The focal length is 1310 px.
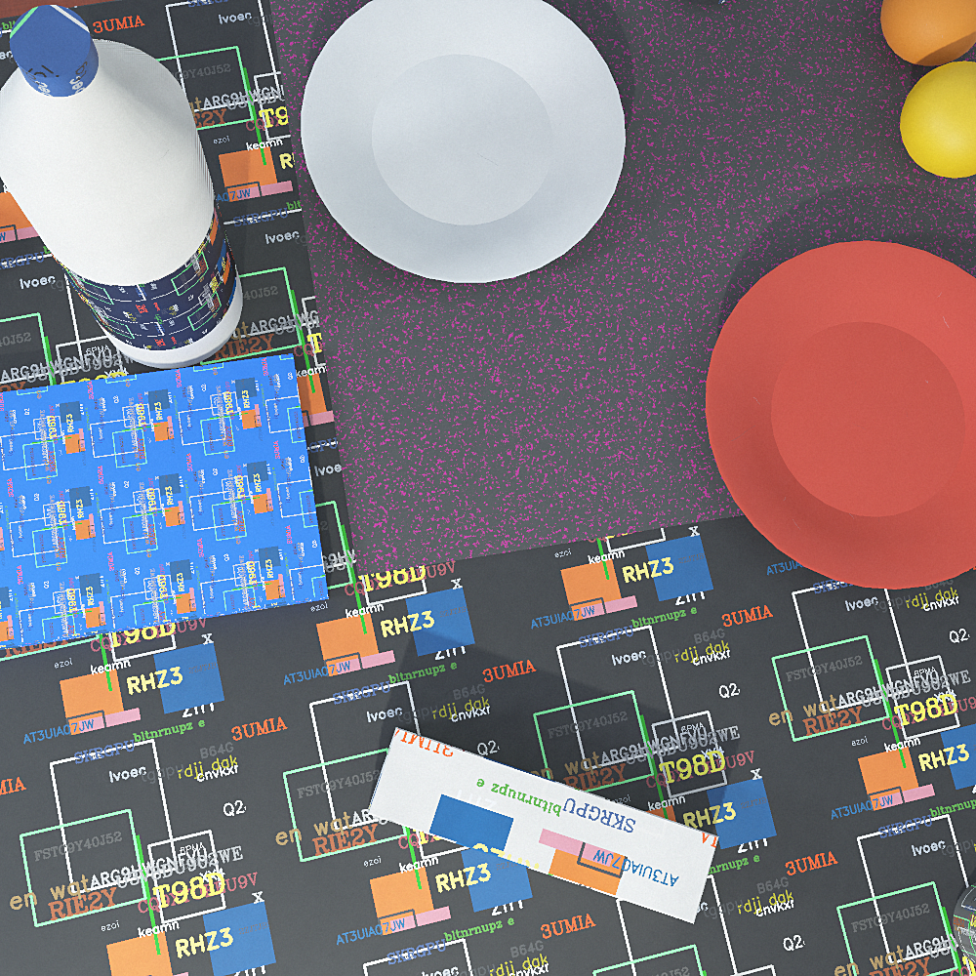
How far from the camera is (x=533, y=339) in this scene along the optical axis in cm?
81.9

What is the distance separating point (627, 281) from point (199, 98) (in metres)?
0.294

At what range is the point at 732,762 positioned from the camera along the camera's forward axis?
785mm

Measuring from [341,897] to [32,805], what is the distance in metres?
0.183

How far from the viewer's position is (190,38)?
83.4 centimetres

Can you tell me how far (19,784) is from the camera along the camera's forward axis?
746 mm

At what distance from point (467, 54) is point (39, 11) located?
0.391 metres

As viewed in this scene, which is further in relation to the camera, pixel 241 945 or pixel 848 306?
pixel 848 306

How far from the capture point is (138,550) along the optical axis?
76.0 cm

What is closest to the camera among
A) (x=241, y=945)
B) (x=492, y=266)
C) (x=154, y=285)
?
(x=154, y=285)

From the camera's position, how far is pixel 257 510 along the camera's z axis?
2.528 feet

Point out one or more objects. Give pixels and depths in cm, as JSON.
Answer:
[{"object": "box", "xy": [544, 825], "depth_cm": 72.9}]

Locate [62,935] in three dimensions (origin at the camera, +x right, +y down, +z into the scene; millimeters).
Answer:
(-238, 251, 734)

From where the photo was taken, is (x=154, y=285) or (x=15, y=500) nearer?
(x=154, y=285)

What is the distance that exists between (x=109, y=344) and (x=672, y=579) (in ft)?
1.218

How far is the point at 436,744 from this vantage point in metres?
0.731

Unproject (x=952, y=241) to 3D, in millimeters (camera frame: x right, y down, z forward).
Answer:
(303, -161, 857)

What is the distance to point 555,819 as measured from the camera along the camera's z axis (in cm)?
73.0
